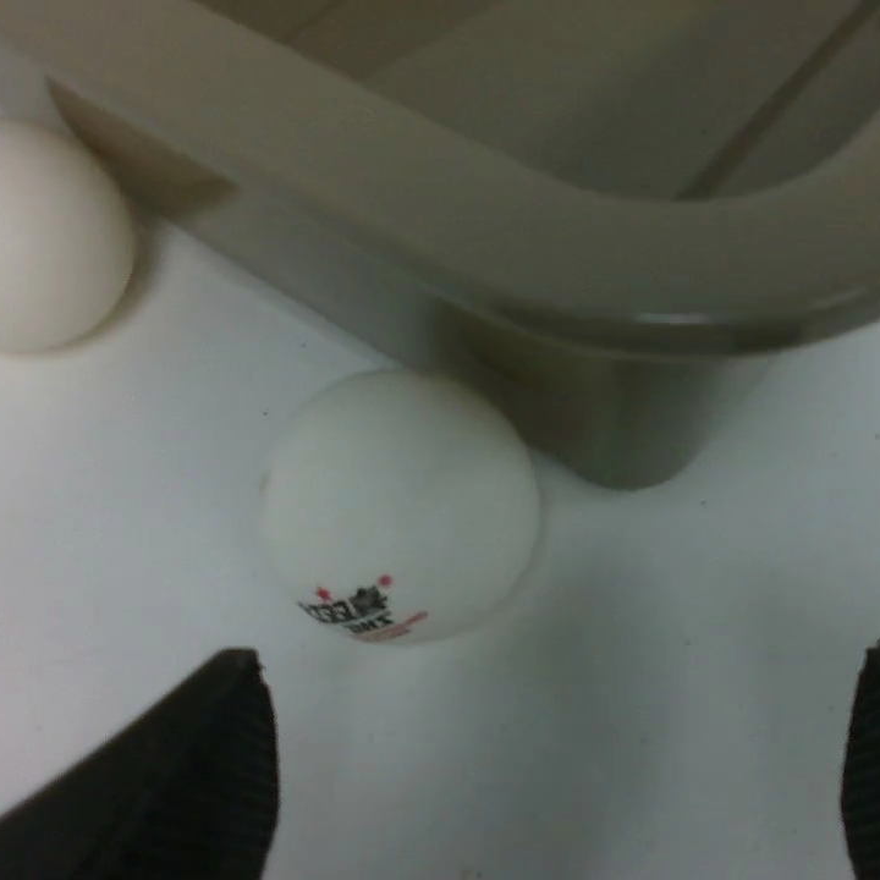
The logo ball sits 5.8 inches from the camera.
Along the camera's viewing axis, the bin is 3.8 inches out.
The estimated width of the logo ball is 1.6 inches.
